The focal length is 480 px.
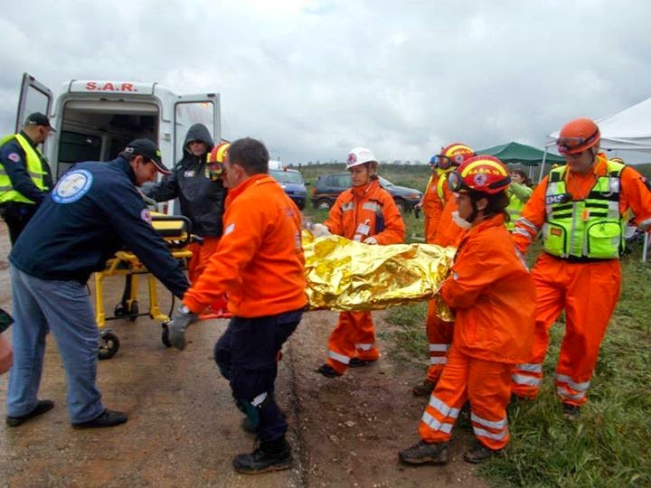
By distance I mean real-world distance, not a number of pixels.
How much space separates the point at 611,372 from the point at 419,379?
1.68m

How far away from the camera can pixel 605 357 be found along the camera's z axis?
4445 mm

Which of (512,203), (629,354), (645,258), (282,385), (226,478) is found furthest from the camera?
(645,258)

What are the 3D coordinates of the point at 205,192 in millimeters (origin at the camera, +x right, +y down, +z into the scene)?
(-1176, -502, 4699)

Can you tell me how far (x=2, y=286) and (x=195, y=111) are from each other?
3716 millimetres

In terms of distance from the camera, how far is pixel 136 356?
14.0ft

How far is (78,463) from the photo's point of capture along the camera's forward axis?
2.73 metres

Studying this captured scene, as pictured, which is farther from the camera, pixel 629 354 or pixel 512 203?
pixel 512 203

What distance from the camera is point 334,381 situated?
3949mm

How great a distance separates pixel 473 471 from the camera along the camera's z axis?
2.81 m

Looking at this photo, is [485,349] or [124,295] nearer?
[485,349]

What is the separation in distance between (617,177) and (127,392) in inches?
148

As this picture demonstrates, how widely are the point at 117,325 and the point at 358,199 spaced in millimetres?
2914

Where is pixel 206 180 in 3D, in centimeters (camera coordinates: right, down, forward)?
(-118, -63, 473)

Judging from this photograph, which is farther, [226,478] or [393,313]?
[393,313]

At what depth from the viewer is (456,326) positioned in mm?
2869

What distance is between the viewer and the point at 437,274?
3.15 meters

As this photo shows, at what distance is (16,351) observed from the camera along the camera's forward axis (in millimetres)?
3018

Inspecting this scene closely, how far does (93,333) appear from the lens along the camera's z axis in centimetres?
294

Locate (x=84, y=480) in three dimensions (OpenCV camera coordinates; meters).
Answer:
(-1.30, 1.28, 2.58)

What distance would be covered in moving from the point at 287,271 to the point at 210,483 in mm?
1231

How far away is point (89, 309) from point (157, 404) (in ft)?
3.04

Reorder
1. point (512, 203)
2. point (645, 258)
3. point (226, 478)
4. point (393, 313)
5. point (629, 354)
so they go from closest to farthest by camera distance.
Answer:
point (226, 478) < point (629, 354) < point (393, 313) < point (512, 203) < point (645, 258)
